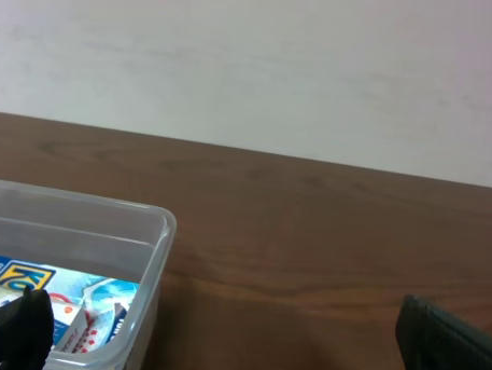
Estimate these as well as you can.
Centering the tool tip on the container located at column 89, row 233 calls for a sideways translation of 10.7 centimetres to the left.
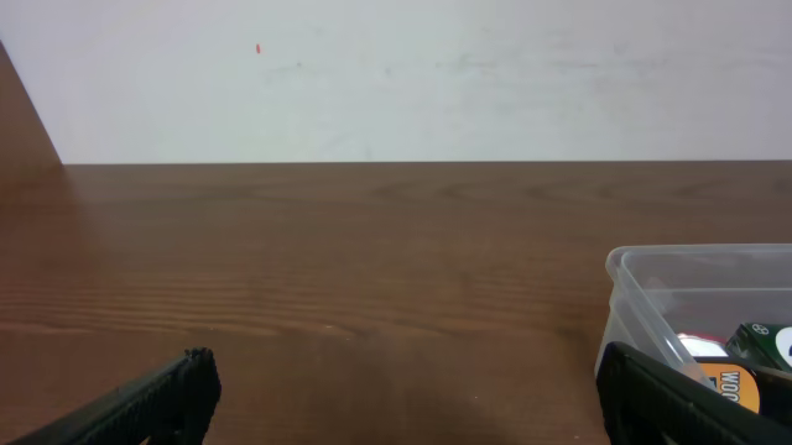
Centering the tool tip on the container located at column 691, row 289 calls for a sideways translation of 19.4 centimetres to the right.
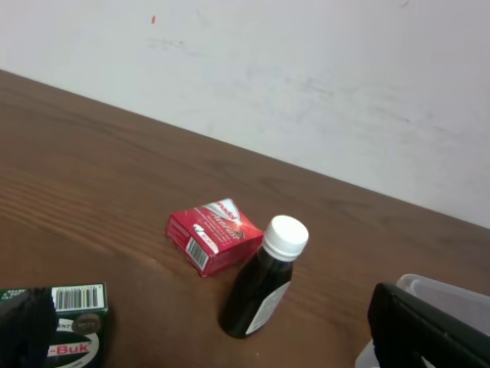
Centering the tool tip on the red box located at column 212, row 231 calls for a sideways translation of 0.9 centimetres to the right.
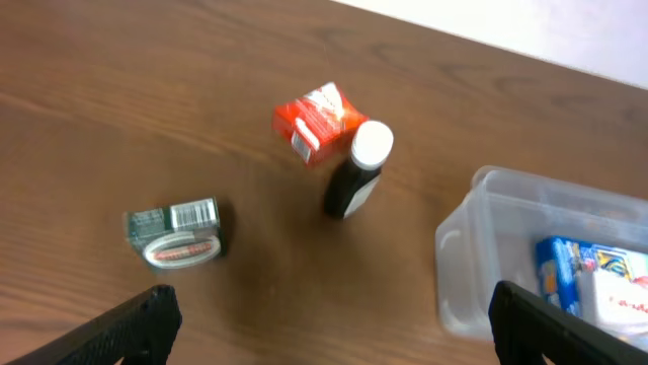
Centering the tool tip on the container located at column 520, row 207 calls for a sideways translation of 19.0 centimetres to the right.
